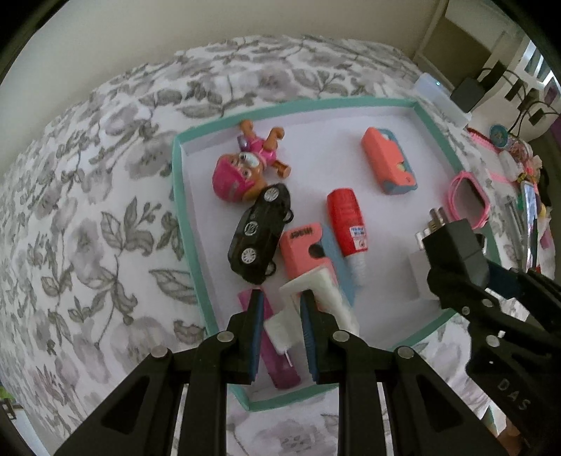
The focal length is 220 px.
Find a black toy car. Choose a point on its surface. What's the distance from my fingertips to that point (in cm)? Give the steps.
Where the fingertips would meet: pixel (279, 297), depth ≈ 13.1 cm
Black toy car: pixel (259, 228), depth ≈ 14.0 cm
Ahead = object depth − fingertip depth = 14.0 − 13.1 = 0.9 cm
Right of the fingertips ≈ -1.3 cm
Down from the fingertips ≈ -4.3 cm
Distance = √(ahead² + right² + down²) = √(0.9² + (-1.3)² + (-4.3)²) = 4.6 cm
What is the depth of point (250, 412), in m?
0.135
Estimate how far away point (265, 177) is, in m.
0.180
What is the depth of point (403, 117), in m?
0.215
